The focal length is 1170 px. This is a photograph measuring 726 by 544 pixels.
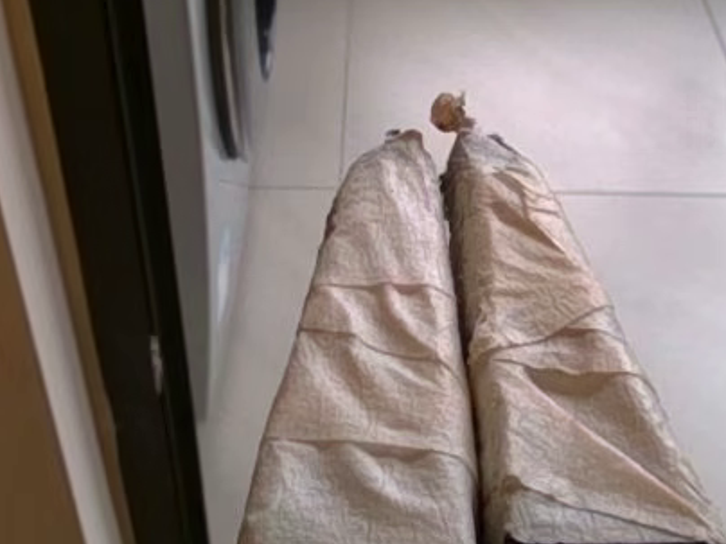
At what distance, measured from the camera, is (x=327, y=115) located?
1.83 m

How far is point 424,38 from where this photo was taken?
6.528 feet

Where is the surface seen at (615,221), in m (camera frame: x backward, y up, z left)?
(-1.611, 0.070, -0.345)

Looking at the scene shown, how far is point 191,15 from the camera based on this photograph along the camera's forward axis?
953 mm

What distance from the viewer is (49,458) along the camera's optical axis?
66.7cm

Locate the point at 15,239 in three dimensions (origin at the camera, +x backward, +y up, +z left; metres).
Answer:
(-0.567, 0.016, 0.170)

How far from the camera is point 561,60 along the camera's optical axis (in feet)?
6.32

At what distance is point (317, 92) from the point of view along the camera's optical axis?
1.87 m

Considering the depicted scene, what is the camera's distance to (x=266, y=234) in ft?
5.30

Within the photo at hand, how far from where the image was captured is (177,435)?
2.663 ft

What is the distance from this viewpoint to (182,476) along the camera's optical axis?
0.84 m
